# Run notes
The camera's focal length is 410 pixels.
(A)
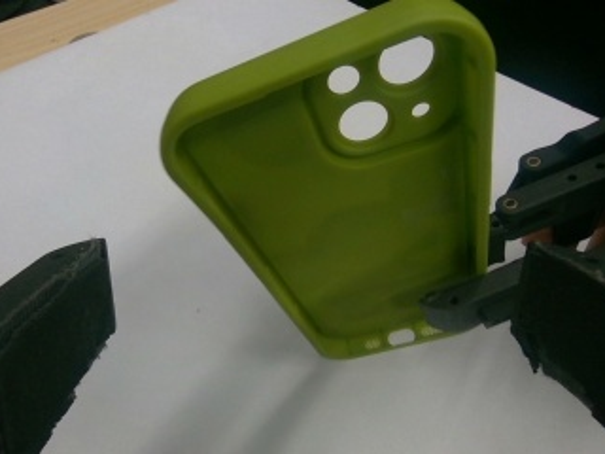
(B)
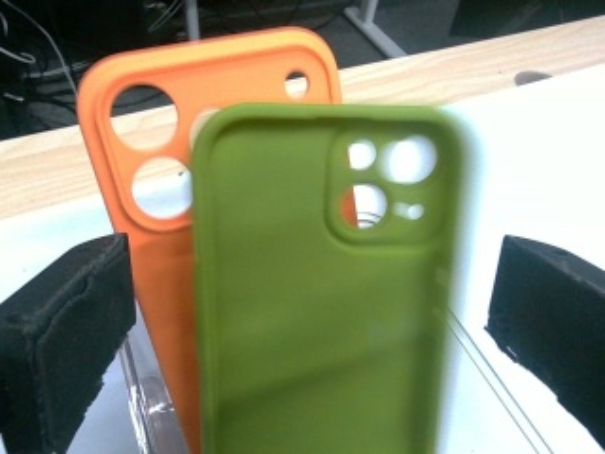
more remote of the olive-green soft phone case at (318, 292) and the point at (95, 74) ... the olive-green soft phone case at (318, 292)
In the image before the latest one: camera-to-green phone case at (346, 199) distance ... 135 millimeters
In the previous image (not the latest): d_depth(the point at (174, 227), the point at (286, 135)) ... 130 millimeters
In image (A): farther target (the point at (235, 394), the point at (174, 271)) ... the point at (174, 271)
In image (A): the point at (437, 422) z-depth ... 211 millimeters
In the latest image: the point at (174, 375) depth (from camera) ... 127 millimeters
